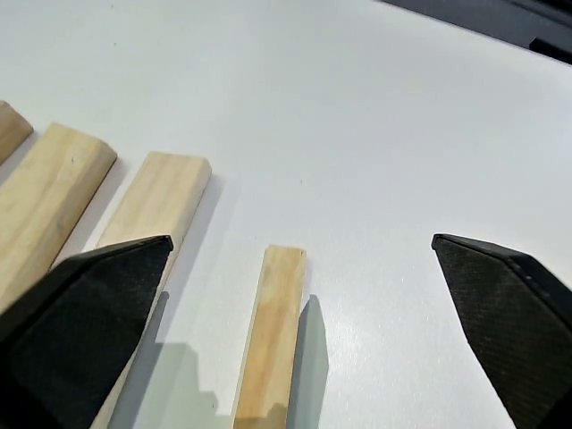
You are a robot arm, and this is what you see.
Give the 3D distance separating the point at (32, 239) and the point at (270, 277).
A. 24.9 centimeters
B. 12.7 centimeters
B

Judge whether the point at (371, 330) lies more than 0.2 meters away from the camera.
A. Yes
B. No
B

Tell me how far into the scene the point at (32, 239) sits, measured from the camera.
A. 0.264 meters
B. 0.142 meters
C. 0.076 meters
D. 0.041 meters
B

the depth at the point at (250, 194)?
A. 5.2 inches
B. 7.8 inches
B

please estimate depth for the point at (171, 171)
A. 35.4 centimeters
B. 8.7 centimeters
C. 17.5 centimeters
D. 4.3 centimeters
C

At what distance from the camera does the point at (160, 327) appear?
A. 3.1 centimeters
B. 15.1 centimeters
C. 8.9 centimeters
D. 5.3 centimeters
B

